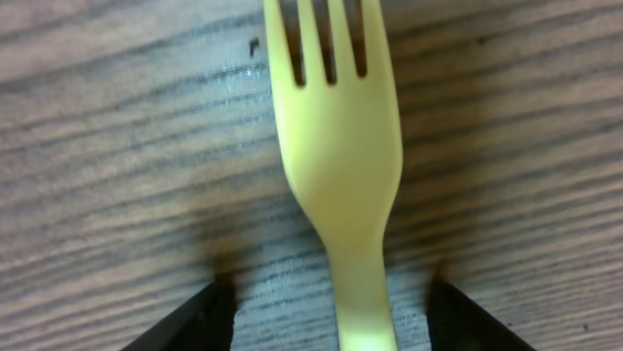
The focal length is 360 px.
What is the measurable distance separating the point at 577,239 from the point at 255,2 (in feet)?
0.307

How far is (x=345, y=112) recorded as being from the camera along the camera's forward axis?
7.2cm

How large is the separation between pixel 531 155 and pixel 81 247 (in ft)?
0.365

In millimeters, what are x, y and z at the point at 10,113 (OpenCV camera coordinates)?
(-66, -14, 80)

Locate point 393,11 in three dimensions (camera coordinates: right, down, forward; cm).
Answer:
(1.6, -3.2, 6.9)

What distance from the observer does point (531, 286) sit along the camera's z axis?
0.092m

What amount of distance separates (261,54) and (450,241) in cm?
6.3

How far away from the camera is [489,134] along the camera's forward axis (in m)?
0.078

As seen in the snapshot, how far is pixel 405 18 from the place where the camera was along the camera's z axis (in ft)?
0.228

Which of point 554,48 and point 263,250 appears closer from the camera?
point 554,48

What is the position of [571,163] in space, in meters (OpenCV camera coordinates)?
(0.060, -0.003, 0.079)

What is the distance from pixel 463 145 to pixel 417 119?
1.2 centimetres

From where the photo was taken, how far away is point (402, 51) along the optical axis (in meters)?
0.072

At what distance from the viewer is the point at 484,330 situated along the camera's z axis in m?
0.065

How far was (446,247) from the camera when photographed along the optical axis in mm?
89

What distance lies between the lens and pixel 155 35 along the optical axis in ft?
0.240

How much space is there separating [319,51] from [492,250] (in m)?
0.065

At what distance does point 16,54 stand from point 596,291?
149 mm

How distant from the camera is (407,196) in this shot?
0.275ft
